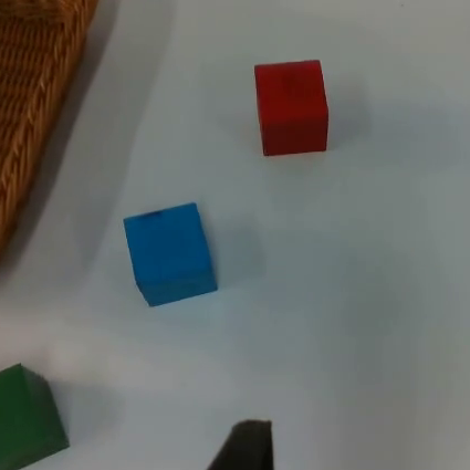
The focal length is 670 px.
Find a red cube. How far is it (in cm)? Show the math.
Location: (293, 110)
Edges: (289, 63), (296, 153)
Apparent size = sqrt((296 - 289)^2 + (153 - 63)^2) = 90 px
True size: about 6.5 cm
Distance from the camera = focal length * true size / apparent size = 670 * 6.5 / 90 = 48.4 cm
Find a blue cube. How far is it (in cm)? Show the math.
Location: (167, 243)
Edges: (159, 212), (180, 299)
Apparent size = sqrt((180 - 159)^2 + (299 - 212)^2) = 89 px
True size: about 6.3 cm
Distance from the camera = focal length * true size / apparent size = 670 * 6.3 / 89 = 47.4 cm
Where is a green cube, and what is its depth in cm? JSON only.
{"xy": [6, 420], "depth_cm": 40.3}
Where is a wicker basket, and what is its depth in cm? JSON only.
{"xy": [14, 49], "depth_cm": 54.2}
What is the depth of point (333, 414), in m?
0.453
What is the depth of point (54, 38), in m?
0.547
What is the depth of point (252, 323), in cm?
47.5
